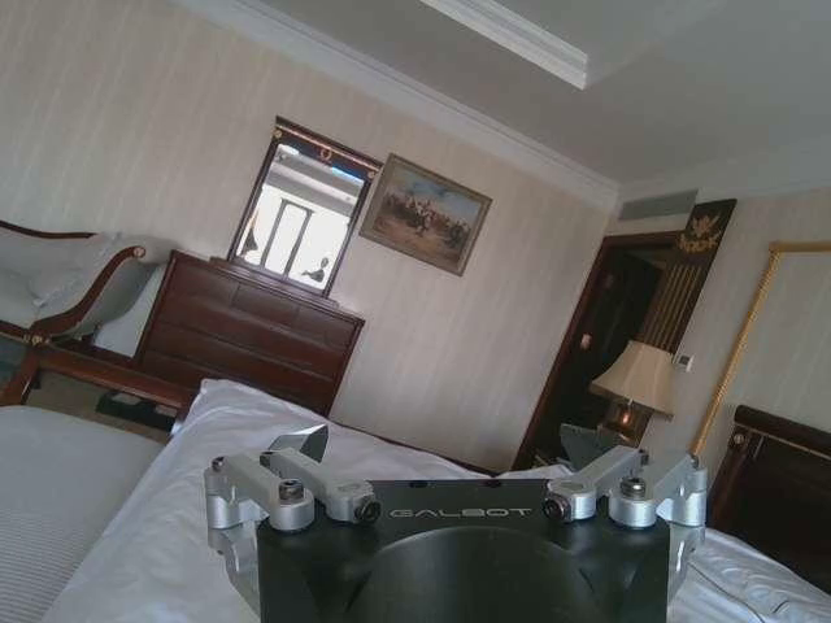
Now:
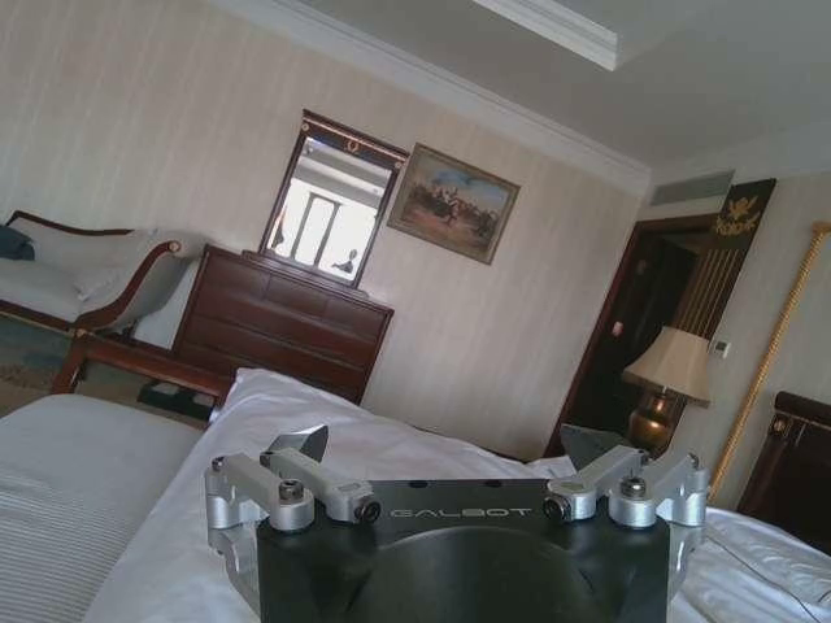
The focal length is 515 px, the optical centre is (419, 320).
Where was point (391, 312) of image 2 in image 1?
[362, 322]
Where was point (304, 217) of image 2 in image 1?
[275, 224]
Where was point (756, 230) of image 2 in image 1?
[717, 248]
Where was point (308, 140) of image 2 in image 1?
[280, 147]
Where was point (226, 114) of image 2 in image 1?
[197, 119]
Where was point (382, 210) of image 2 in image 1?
[354, 220]
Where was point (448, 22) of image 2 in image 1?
[423, 36]
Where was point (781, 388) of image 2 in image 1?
[740, 402]
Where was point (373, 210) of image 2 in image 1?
[345, 219]
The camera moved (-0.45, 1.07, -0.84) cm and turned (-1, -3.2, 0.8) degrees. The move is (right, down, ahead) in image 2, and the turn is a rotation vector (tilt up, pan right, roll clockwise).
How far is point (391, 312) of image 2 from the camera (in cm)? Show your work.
Match in image 1: (362, 322)
Lens distortion: small
Corrected for the turn = (362, 322) rotated by (1, 3.2, -0.8) degrees = (391, 314)
Disparity in y = 314 - 312 = 2 px, too small to triangulate
Estimated depth: about 314.1 cm
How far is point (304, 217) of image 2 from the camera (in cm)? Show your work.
Match in image 1: (275, 224)
Lens distortion: small
Corrected for the turn = (275, 224) rotated by (1, 3.2, -0.8) degrees = (304, 218)
Disparity in y = 218 - 217 = 1 px, too small to triangulate
Estimated depth: about 337.4 cm
